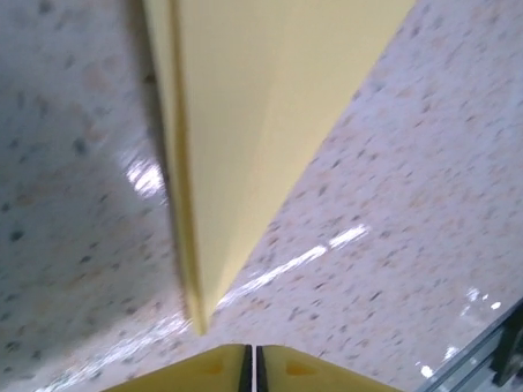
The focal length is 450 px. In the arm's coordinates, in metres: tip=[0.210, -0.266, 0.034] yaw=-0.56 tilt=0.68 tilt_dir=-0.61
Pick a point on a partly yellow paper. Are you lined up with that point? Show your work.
Partly yellow paper: at (273, 16)
Spot straight below the gripper: (191, 301)
Error right in the picture ≈ 0.025 m
Error up in the picture ≈ 0.064 m
Picture right, in the arm's axes = (cos(yaw), sin(yaw)) = (cos(-0.56), sin(-0.56)) = (0.847, -0.531)
Picture up, in the arm's axes = (-sin(yaw), cos(yaw)) = (0.531, 0.847)
Move = error right * picture right + error up * picture up = 0.025 * (0.847, -0.531) + 0.064 * (0.531, 0.847) = (0.055, 0.041) m
Target = tip + move = (0.210, -0.266) + (0.055, 0.041) = (0.265, -0.225) m
Length of the move = sqrt(0.055^2 + 0.041^2) = 0.069 m
Lined up (within 0.02 m)? 0.069 >= 0.02, so no
